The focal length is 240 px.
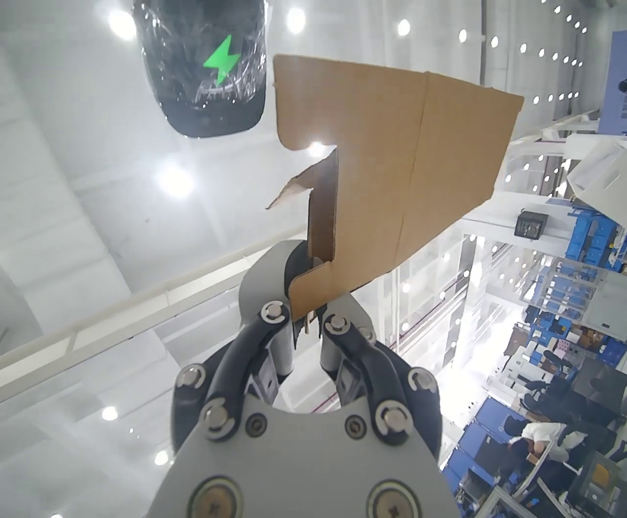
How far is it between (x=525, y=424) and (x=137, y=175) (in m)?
8.72

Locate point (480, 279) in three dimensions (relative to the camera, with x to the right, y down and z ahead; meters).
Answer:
(7.748, 0.776, 10.156)

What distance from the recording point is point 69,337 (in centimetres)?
468.4

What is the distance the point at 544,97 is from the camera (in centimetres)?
1094.9

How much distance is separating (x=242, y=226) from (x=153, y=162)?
9.297 ft

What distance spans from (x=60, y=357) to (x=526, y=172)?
1565.7 cm

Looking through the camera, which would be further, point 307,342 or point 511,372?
point 307,342

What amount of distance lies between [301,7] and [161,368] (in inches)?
437.39

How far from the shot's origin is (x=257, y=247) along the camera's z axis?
22.247ft

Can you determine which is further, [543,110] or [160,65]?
[543,110]

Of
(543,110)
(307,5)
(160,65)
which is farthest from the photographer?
(543,110)

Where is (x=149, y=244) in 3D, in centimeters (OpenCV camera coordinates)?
(-428.2, -48.7, 628.5)

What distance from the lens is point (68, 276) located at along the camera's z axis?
17.263 ft

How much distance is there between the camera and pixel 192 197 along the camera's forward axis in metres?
6.47

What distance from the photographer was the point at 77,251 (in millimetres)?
5235

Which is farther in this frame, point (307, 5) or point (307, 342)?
point (307, 342)

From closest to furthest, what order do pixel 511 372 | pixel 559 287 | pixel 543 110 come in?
1. pixel 511 372
2. pixel 559 287
3. pixel 543 110

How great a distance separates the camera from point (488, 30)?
883.9 centimetres

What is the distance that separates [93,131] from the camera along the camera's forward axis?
478.5 centimetres

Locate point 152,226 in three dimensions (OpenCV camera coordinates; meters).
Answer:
(-4.153, -0.969, 6.192)

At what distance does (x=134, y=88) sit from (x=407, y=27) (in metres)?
9.16

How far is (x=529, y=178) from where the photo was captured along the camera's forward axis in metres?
9.10

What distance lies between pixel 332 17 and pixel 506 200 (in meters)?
7.62
